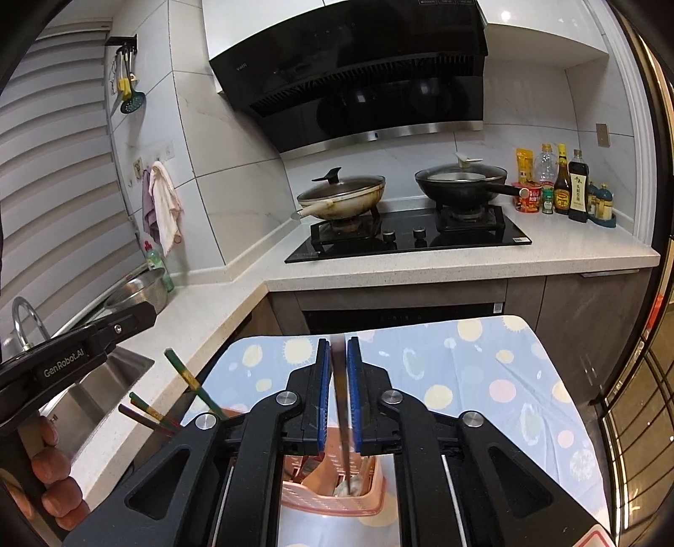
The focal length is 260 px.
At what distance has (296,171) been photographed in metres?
1.160

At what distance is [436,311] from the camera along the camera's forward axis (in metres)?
0.662

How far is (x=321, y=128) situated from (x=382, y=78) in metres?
0.334

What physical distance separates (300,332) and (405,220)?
1.819 ft

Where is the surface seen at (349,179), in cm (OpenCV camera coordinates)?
(3.7, -35.9, 86.2)

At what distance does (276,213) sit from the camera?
109.7cm

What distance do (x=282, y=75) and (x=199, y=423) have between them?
93.9 cm

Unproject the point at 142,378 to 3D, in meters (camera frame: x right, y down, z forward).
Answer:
(-0.441, 0.214, 0.434)

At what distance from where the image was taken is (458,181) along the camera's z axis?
65.5 cm

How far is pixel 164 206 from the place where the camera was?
2.251ft

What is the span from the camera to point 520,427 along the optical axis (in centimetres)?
26.1

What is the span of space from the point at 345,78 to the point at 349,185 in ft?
1.285

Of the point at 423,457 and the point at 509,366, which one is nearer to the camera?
the point at 423,457

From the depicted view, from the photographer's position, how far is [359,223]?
932 millimetres

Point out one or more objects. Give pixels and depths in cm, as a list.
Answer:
- dark wok (461, 183): 64.9 cm

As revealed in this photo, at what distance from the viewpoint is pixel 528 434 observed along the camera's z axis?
244mm

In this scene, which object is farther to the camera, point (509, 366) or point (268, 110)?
point (268, 110)

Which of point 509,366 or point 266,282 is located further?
point 266,282
